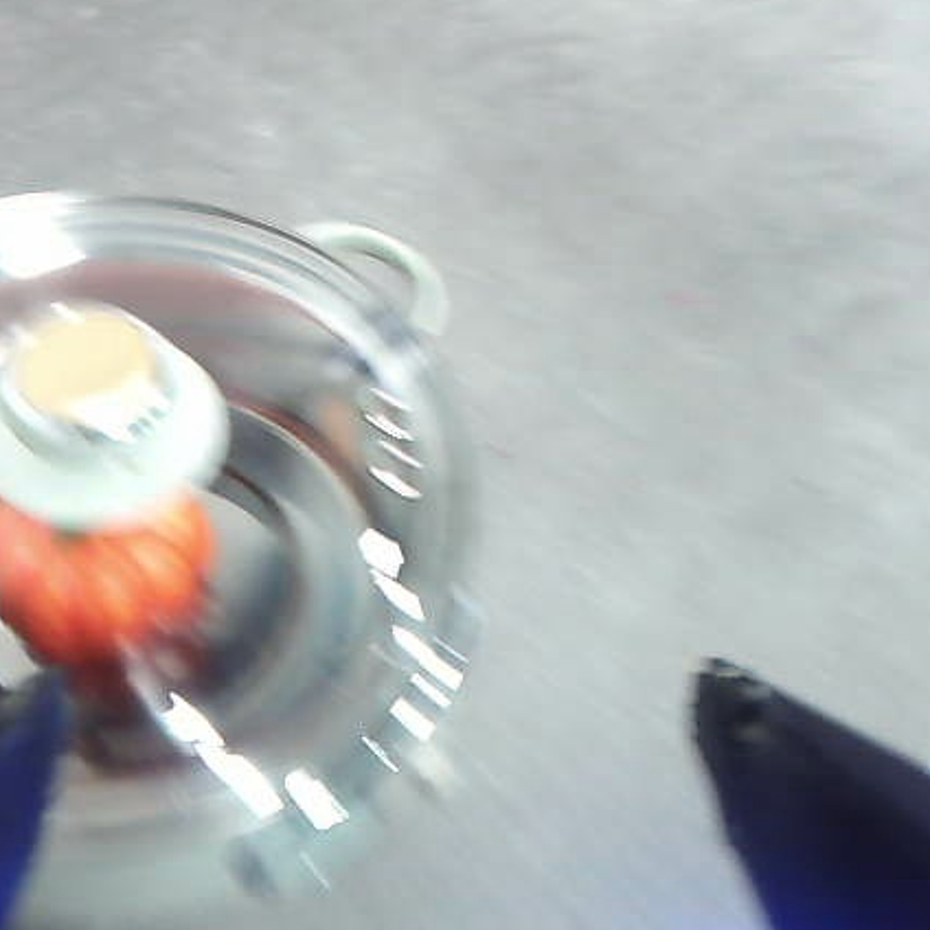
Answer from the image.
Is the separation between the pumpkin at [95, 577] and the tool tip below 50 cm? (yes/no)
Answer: Yes.
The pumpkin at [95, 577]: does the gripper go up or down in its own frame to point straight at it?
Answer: Down.
